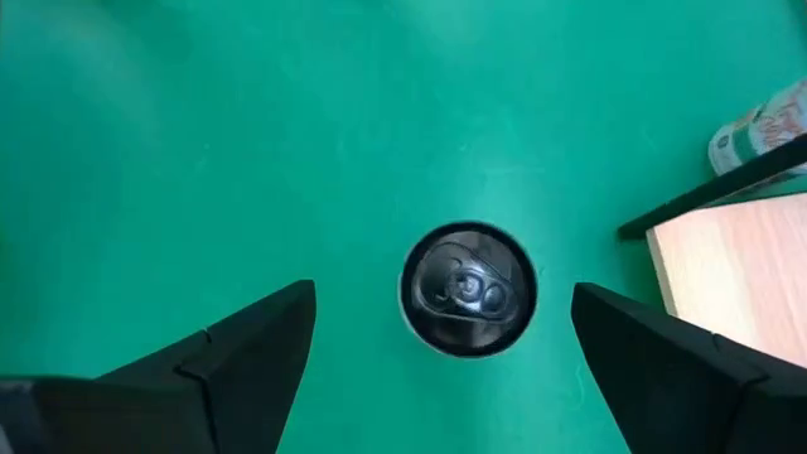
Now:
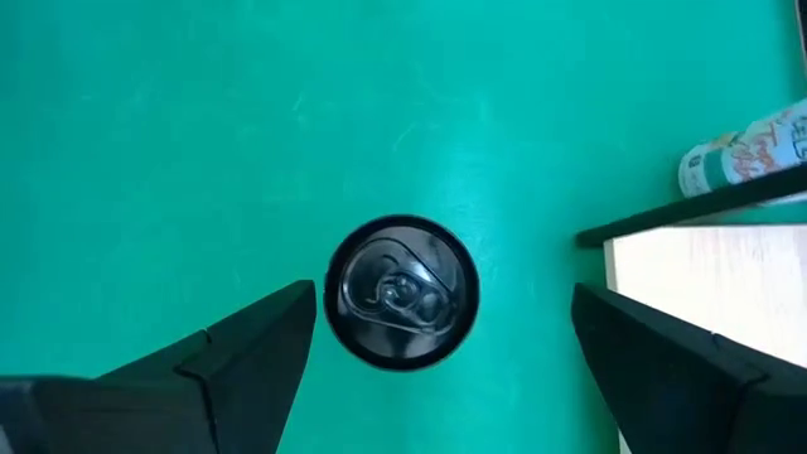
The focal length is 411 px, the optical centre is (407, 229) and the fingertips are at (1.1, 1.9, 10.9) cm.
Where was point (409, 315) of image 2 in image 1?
[475, 308]
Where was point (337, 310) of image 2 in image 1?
[415, 309]
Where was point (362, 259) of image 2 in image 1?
[431, 261]
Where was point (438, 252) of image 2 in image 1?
[495, 250]
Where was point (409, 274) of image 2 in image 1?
[472, 272]
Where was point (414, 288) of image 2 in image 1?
[478, 284]
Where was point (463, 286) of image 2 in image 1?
[521, 278]
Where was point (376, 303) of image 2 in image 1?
[446, 299]
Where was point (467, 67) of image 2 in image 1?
[487, 87]
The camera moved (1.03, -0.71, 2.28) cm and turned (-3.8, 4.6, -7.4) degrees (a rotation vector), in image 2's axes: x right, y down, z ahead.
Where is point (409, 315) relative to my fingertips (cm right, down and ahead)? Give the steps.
Same point in image 1: (475, 308)
Lens distortion: small
Corrected for the turn = (475, 308) rotated by (3.8, -4.6, 7.4) degrees = (432, 285)
Disparity in y = 285 − 315 = -30 px
Pixels from centre = 285 − 229 = 56 px
Depth = (focal length × move down − pixels from centre × move ahead) ÷ disparity = (411 × (-0.71) − 56 × 2.28) ÷ (-30) = (-291.81 − 127.68) ÷ (-30) = -419.49 ÷ (-30) = 14.0 cm
Right of the camera = (x − centre x) × depth ÷ focal length = (409 − 407) × 14.0 ÷ 411 = 0.1 cm
Down from the camera = (y − centre y) × depth ÷ focal length = (315 − 229) × 14.0 ÷ 411 = 2.9 cm
From the fingertips = (right, down, depth) − fingertips = (0.1, 2.9, 14.0) − (1.1, 1.9, 10.9) = (-1.0, 1.0, 3.1) cm
Between the fingers? no
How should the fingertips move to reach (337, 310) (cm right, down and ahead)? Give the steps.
Same point in image 1: (415, 309)
Lens distortion: small
Corrected for the turn = (415, 309) rotated by (3.8, -4.6, 7.4) degrees = (374, 279)
Disparity in x = 374 − 337 = 37 px
Pixels from centre = 374 − 407 = -33 px
Depth = (focal length × move right − pixels from centre × move ahead) ÷ disparity = (411 × 1.03 − (-33) × 2.28) ÷ 37 = (423.33 − (-75.24)) ÷ 37 = 498.57 ÷ 37 = 13.5 cm
Right of the camera = (x − centre x) × depth ÷ focal length = (337 − 407) × 13.5 ÷ 411 = -2.3 cm
Down from the camera = (y − centre y) × depth ÷ focal length = (310 − 229) × 13.5 ÷ 411 = 2.7 cm
From the fingertips = (right, down, depth) − fingertips = (-2.3, 2.7, 13.5) − (1.1, 1.9, 10.9) = (-3.4, 0.8, 2.6) cm
Between the fingers? no
